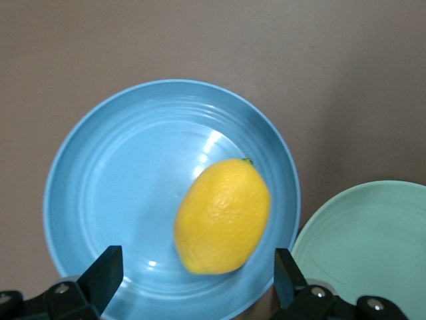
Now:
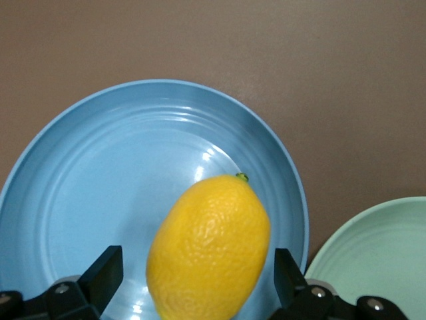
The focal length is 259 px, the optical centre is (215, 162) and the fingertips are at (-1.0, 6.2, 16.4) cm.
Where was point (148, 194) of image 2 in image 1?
[168, 175]
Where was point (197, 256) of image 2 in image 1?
[217, 216]
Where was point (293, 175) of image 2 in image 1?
[289, 161]
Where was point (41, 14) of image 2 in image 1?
[74, 17]
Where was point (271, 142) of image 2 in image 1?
[271, 134]
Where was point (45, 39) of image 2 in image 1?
[78, 40]
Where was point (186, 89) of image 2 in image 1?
[200, 88]
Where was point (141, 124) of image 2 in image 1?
[161, 116]
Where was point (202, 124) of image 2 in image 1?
[213, 117]
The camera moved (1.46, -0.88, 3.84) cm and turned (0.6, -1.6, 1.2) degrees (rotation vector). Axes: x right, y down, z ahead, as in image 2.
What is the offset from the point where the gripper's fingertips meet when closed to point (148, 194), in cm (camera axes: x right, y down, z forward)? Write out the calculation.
Same point in image 1: (168, 175)
Lens distortion: small
Corrected for the turn = (168, 175) rotated by (-0.6, 1.6, -1.2) degrees = (176, 179)
Parallax in x = 176 - 148 = 28 px
Pixels from centre = 176 - 215 = -39 px
Depth = (focal length * move right - pixels from centre * move ahead) / parallax = (259 * 1.46 - (-39) * 3.84) / 28 = (378.14 - (-149.76)) / 28 = 527.9 / 28 = 18.9 cm
Right of the camera = (x - centre x) * depth / focal length = (148 - 215) * 18.9 / 259 = -4.9 cm
Down from the camera = (y - centre y) * depth / focal length = (194 - 162) * 18.9 / 259 = 2.3 cm
Offset = (right, down, depth) - fingertips = (-4.9, 2.3, 18.9) - (-1.0, 6.2, 16.4) = (-3.9, -3.9, 2.5) cm
Is that point where the fingertips would close? no
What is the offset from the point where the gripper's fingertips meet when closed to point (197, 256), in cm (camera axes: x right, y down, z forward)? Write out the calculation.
Same point in image 1: (217, 216)
Lens distortion: small
Corrected for the turn = (217, 216) rotated by (-0.6, 1.6, -1.2) degrees = (225, 219)
Parallax in y = 219 - 256 = -37 px
Pixels from centre = 219 - 162 = 57 px
Depth = (focal length * move down - pixels from centre * move ahead) / parallax = (259 * (-0.88) - 57 * 3.84) / (-37) = (-227.92 - 218.88) / (-37) = -446.8 / (-37) = 12.1 cm
Right of the camera = (x - centre x) * depth / focal length = (197 - 215) * 12.1 / 259 = -0.8 cm
Down from the camera = (y - centre y) * depth / focal length = (256 - 162) * 12.1 / 259 = 4.4 cm
Offset = (right, down, depth) - fingertips = (-0.8, 4.4, 12.1) - (-1.0, 6.2, 16.4) = (0.2, -1.8, -4.3) cm
Is that point where the fingertips would close? no
